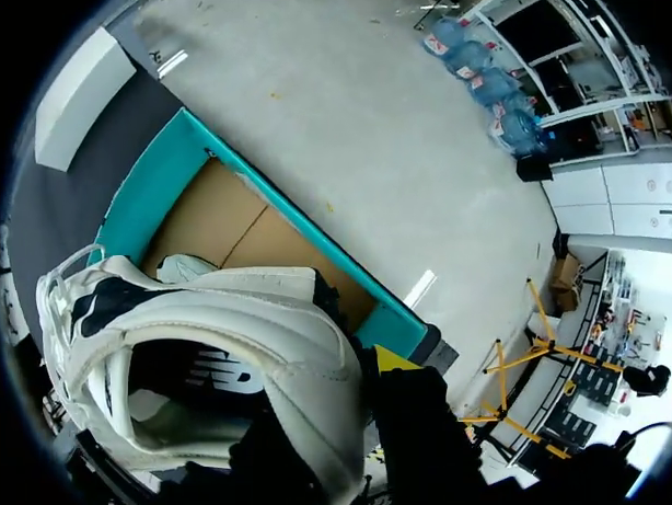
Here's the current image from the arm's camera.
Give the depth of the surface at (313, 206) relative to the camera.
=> It's roughly 1.15 m from the lens.
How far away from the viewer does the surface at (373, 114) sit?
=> Depth: 1.19 m.
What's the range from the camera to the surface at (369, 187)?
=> 1.21 m or so.
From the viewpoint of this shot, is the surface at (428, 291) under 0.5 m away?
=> nope
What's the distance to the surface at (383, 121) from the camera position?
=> The depth is 1.21 m.
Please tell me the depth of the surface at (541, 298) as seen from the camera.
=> I'd say 1.67 m.
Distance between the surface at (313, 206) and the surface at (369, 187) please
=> Best guess: 0.32 m.
